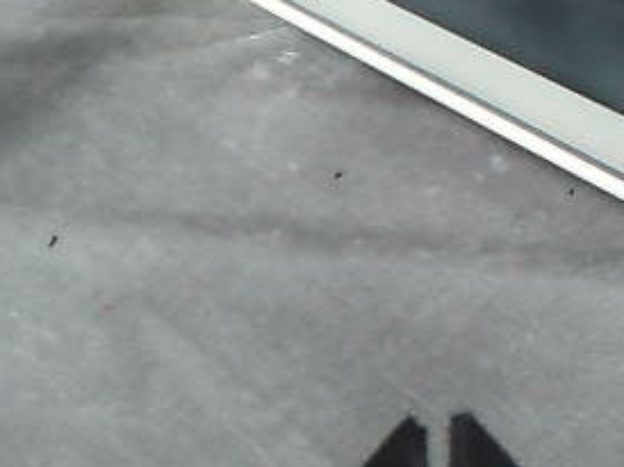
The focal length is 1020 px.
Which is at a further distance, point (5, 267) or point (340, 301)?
point (5, 267)

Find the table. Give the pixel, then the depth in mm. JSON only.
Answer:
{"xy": [30, 324], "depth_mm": 431}

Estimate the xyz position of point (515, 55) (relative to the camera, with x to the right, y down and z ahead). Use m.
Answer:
(0.075, -0.066, 0.372)

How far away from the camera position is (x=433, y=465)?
354 mm

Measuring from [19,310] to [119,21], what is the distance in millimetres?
167

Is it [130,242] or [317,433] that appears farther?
[130,242]

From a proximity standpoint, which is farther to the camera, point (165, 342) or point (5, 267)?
point (5, 267)

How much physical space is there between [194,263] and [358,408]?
100 mm

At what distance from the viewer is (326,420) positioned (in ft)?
1.228

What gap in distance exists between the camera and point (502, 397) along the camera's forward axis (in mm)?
362

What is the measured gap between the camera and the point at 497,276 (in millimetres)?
391

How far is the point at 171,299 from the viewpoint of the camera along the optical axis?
1.386ft

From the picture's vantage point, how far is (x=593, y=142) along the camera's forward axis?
366mm

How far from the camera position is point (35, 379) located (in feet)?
1.365

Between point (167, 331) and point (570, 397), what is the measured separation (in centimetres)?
15.9

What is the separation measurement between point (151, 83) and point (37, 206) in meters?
0.079

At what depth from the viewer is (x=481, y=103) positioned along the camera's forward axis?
40.7cm

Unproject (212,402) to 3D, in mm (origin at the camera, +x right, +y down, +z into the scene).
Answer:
(-36, 63, 390)
